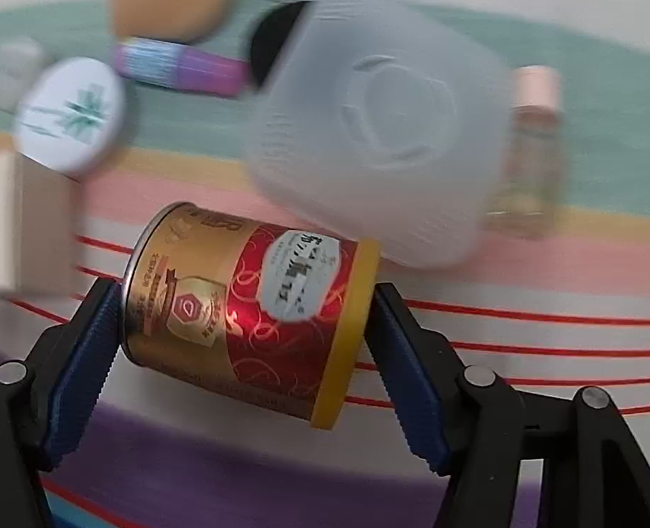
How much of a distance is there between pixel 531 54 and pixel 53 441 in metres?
0.20

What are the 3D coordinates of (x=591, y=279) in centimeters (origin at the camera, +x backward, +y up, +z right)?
(-14.9, -1.1, 10.6)

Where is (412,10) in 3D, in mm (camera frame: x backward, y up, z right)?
(-162, 105, 42)

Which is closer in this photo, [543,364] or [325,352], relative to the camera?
[325,352]

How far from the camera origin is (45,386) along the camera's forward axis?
6.8 cm

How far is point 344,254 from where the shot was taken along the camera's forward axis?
4.16 inches

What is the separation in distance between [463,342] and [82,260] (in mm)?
156

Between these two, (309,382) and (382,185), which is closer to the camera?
(309,382)

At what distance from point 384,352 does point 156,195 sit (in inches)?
4.54

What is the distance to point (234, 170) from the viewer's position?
16.6cm

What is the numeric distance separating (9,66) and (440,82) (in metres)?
0.23

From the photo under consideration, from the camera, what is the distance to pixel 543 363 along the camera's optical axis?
0.15 m

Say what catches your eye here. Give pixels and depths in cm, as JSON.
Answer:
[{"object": "red-and-gold can", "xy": [250, 316], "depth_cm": 9.9}, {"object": "striped cloth", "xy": [557, 288], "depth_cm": 15.0}]

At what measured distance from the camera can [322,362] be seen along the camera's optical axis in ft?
0.33

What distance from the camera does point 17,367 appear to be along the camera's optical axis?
0.227 feet

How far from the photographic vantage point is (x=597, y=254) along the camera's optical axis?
149mm

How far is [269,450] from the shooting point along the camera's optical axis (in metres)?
0.15
